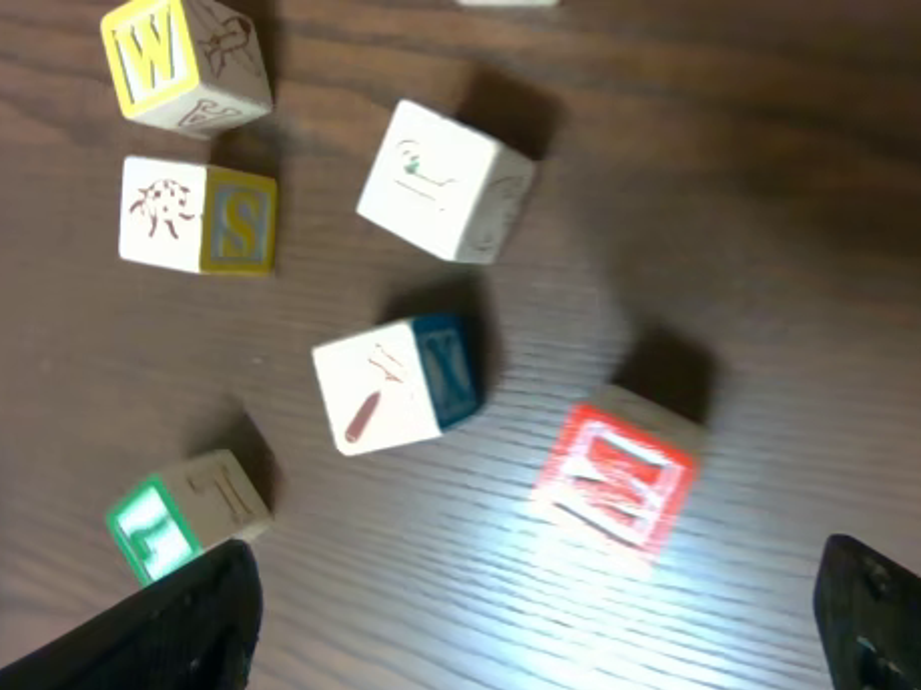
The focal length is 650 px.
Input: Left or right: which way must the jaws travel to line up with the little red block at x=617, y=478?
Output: Right.
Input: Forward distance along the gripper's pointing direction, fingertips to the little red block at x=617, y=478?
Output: 5.1 cm.
